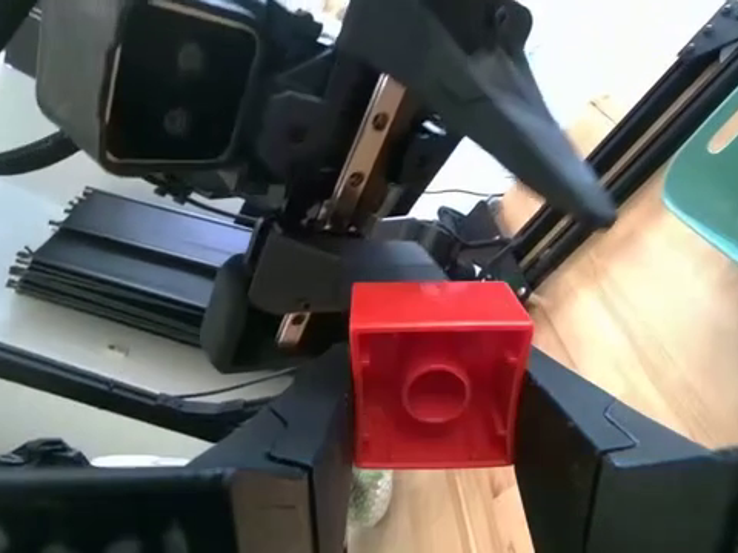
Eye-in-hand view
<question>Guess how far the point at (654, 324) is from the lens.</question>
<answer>The depth is 422 mm.</answer>
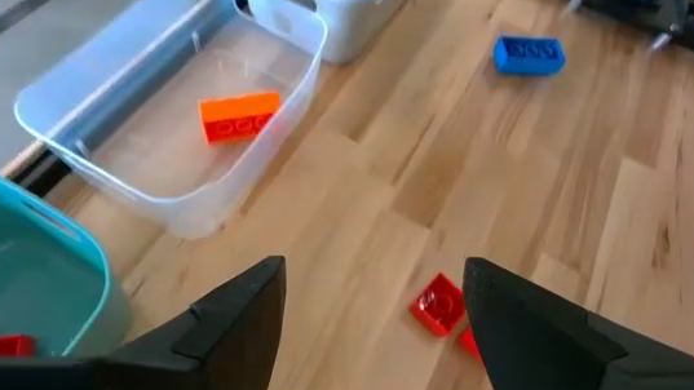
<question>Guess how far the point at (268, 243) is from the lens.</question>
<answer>The depth is 320 mm.</answer>
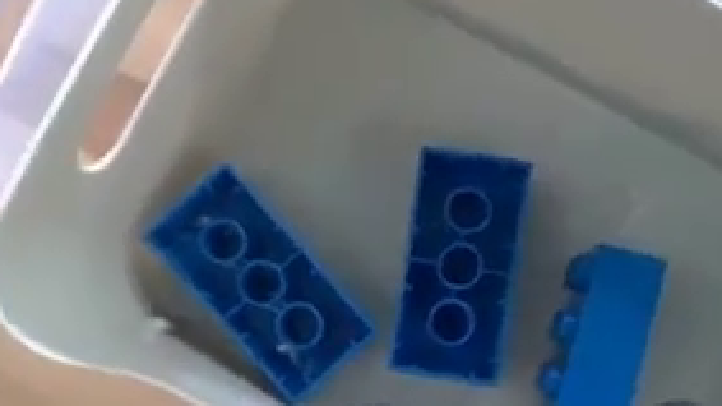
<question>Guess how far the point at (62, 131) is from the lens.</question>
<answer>The depth is 196 mm.</answer>
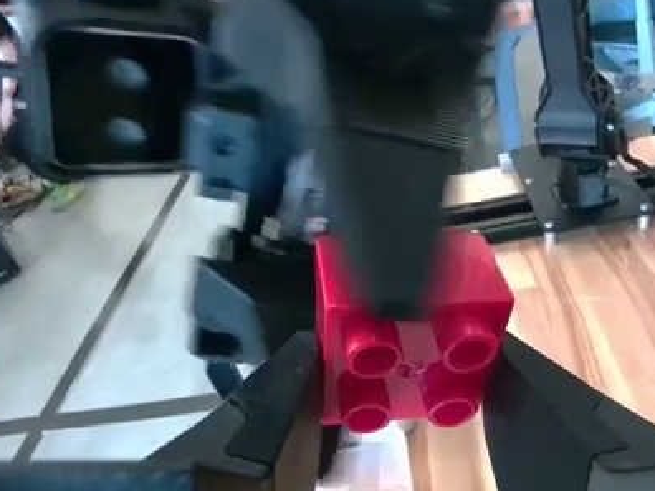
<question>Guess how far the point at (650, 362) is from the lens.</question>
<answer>The depth is 460 mm.</answer>
